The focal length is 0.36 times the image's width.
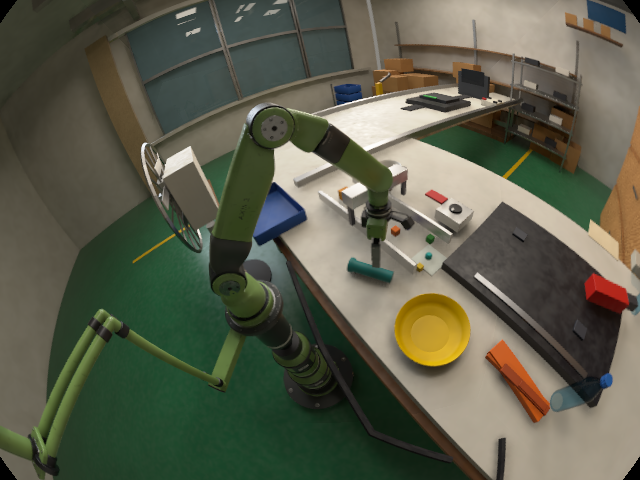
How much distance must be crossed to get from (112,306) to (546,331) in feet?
11.715

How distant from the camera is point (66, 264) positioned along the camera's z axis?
271.0 centimetres

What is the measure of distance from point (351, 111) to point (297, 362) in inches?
95.96

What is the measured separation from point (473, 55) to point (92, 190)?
8.123m

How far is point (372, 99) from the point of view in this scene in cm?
246.8

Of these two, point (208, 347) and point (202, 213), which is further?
point (208, 347)

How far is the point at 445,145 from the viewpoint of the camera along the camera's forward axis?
2.996 m

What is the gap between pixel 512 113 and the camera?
258.4 centimetres

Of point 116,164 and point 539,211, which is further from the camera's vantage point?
point 116,164

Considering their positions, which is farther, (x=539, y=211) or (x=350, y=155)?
(x=539, y=211)

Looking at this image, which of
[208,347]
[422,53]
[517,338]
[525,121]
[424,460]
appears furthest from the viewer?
[422,53]

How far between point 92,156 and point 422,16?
742.4 centimetres

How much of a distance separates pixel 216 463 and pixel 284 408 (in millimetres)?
631

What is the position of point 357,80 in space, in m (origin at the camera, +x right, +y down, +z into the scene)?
(0.963, -4.097, 4.962)

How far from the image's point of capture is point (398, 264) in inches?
30.48

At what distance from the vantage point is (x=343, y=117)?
7.053 feet

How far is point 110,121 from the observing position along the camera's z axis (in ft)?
8.785

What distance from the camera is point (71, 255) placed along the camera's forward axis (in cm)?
296.4

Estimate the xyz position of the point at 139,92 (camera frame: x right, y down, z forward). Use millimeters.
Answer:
(-3315, -2709, 2745)

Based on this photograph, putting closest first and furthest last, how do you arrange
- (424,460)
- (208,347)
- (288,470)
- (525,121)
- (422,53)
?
(424,460) < (288,470) < (208,347) < (525,121) < (422,53)

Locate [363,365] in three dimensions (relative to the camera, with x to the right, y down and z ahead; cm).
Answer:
(26.1, 75.4, 124.5)

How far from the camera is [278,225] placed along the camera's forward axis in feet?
3.160

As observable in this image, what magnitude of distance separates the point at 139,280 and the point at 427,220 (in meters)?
2.946
